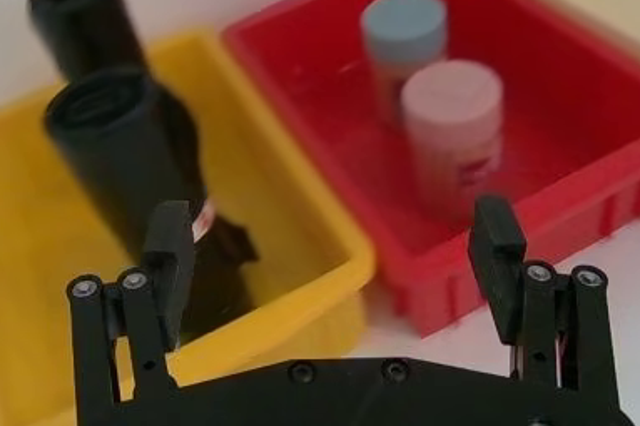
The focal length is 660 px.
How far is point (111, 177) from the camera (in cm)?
25.4
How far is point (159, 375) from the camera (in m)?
0.133
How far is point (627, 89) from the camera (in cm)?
36.1
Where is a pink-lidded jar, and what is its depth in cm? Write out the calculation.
Pixel: (453, 99)
Opposite edges: (452, 60), (452, 218)
Size in the image = 218 - 60 = 158 px
True size ~ 9.0 cm
Depth = focal length * true size / size in the image = 660 * 9.0 / 158 = 37.6 cm
